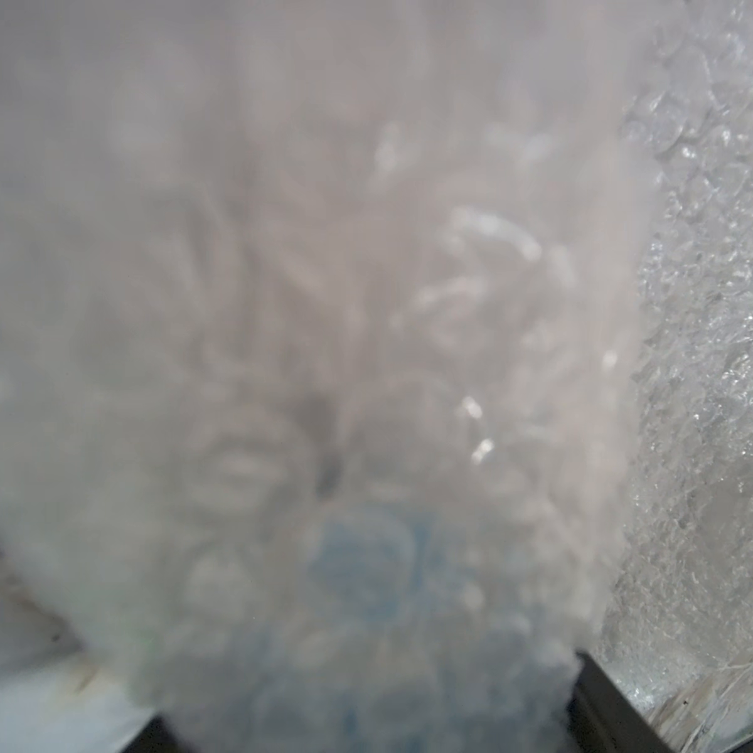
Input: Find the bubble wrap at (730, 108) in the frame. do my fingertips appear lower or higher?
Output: lower
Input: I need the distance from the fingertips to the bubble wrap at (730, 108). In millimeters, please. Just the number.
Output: 142
